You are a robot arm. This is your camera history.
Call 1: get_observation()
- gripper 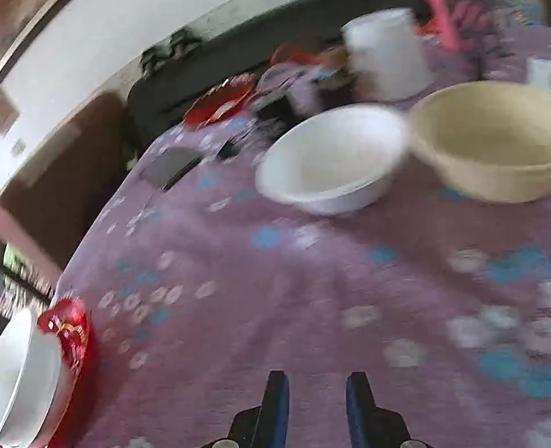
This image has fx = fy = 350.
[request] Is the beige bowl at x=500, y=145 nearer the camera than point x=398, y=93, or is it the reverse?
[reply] The beige bowl at x=500, y=145
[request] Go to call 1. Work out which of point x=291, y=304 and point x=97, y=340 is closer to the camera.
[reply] Point x=291, y=304
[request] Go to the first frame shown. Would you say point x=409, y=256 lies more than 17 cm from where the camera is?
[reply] Yes
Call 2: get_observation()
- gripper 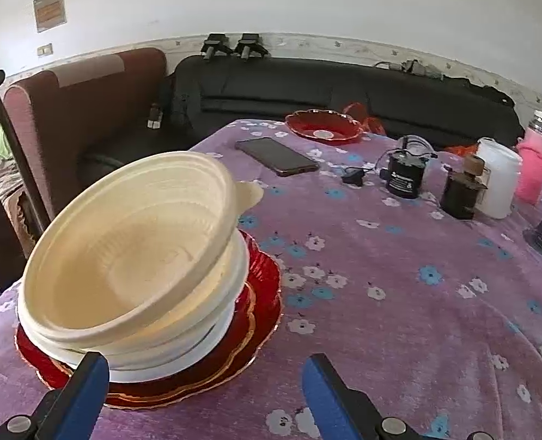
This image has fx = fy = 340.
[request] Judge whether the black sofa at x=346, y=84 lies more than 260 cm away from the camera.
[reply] No
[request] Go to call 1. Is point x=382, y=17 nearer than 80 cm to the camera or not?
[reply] Yes
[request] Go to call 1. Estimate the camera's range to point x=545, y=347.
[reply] Approx. 13.4 cm
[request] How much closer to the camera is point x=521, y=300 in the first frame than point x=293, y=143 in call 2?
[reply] 47.2 cm
